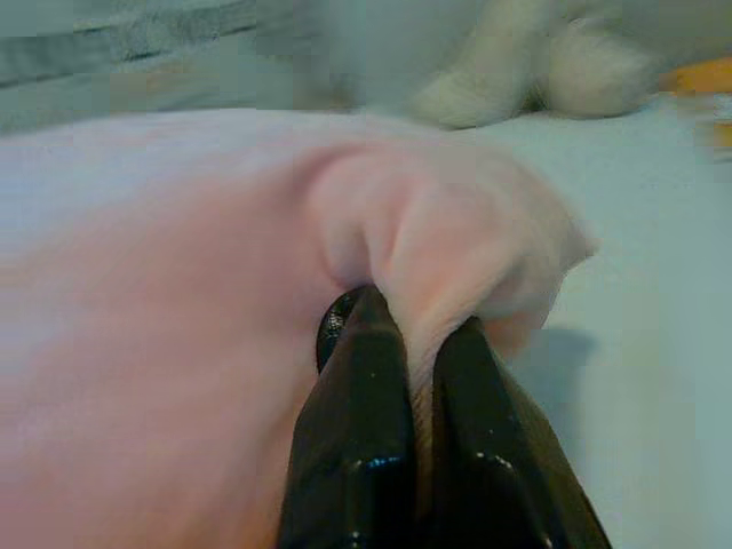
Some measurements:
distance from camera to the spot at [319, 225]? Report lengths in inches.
About 4.2 in
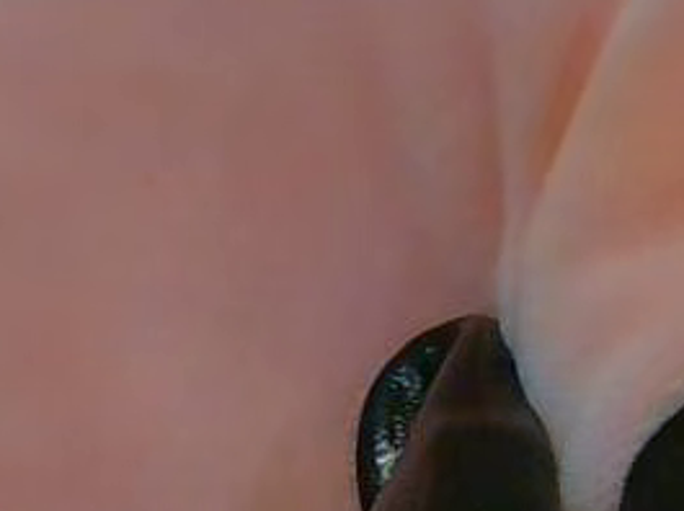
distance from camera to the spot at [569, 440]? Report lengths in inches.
About 2.7 in
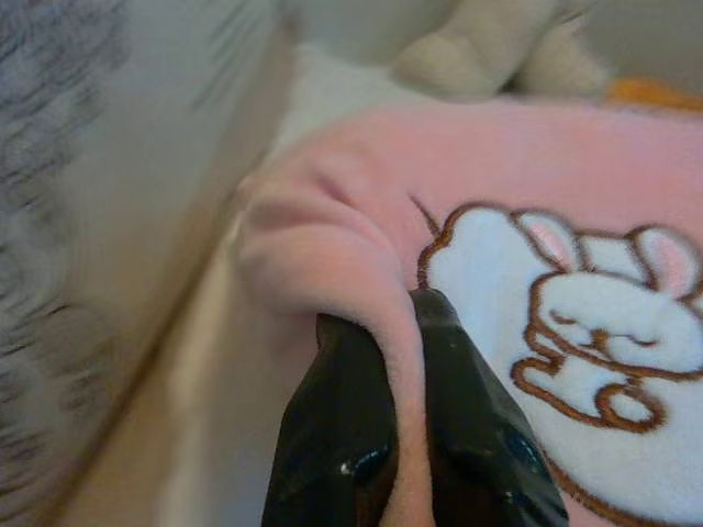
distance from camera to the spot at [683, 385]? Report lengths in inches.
About 4.0 in
